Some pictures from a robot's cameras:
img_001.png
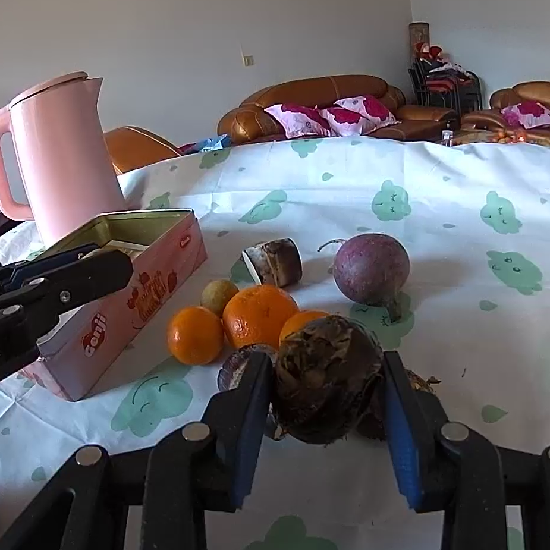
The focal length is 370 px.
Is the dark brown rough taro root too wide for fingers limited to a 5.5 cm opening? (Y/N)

N

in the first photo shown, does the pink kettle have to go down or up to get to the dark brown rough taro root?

down

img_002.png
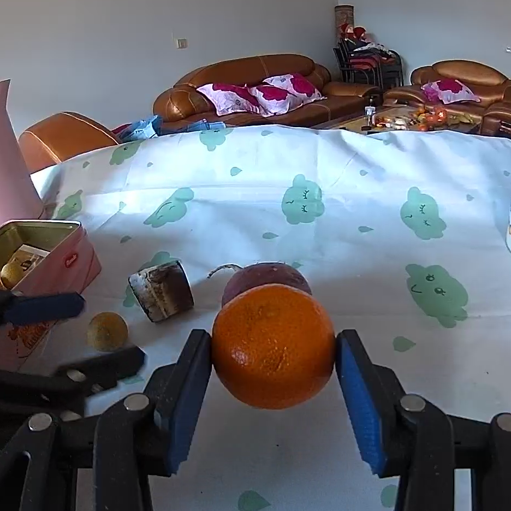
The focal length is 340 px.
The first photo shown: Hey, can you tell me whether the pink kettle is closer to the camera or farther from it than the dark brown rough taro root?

farther

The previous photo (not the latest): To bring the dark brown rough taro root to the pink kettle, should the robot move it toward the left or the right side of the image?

left

